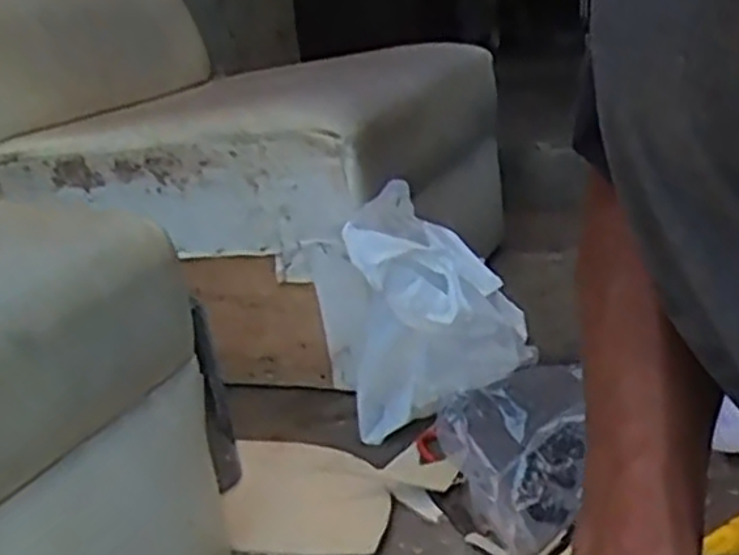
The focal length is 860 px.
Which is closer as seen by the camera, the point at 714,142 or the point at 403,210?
the point at 714,142

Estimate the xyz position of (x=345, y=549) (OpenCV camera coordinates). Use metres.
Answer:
(-0.018, 0.208, 0.661)

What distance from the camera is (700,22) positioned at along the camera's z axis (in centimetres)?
25.4

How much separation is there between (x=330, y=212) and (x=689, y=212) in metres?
0.588

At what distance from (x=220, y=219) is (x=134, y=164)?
4.95 inches

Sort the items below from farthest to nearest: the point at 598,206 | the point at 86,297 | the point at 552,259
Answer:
1. the point at 552,259
2. the point at 86,297
3. the point at 598,206

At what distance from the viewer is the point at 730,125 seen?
0.262 m

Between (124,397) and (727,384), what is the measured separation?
1.177 feet

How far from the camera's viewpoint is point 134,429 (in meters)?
0.556

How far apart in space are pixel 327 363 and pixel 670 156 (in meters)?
0.680

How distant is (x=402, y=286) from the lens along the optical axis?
27.90 inches

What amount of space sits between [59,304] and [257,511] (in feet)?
0.997

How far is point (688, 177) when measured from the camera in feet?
0.902

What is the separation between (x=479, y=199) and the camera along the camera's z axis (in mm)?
1227

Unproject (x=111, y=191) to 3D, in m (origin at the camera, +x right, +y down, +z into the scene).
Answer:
(-0.281, -0.094, 0.953)

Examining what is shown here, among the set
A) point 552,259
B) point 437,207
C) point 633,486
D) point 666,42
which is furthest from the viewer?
point 552,259

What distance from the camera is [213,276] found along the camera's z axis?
0.903m

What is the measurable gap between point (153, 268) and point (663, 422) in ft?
1.141

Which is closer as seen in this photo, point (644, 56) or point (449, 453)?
point (644, 56)

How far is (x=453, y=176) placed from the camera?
111.5 cm

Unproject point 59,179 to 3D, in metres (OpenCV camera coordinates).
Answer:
(-0.353, -0.111, 0.995)

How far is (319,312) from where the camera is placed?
0.907 m

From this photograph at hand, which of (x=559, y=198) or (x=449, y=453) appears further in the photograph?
(x=559, y=198)
